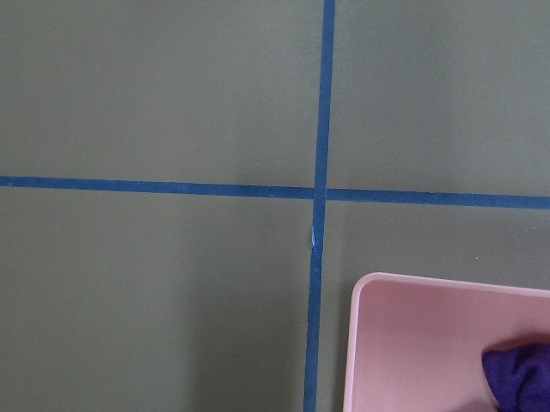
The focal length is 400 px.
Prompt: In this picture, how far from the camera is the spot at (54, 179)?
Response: approx. 371 mm

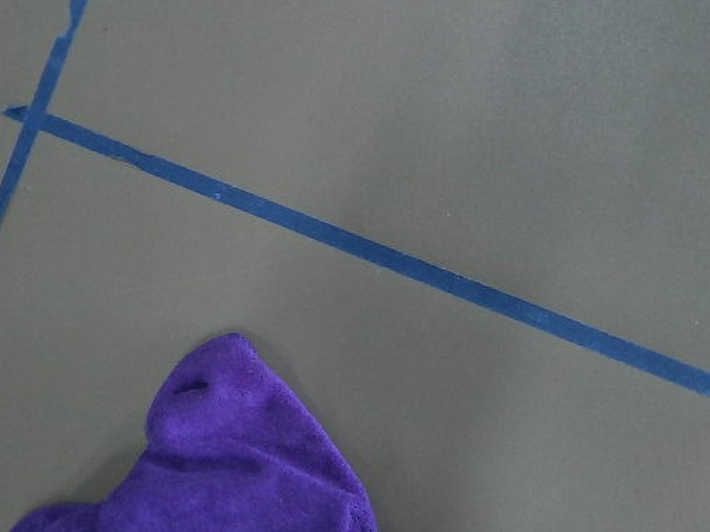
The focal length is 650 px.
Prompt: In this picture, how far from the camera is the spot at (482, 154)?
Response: approx. 312 mm

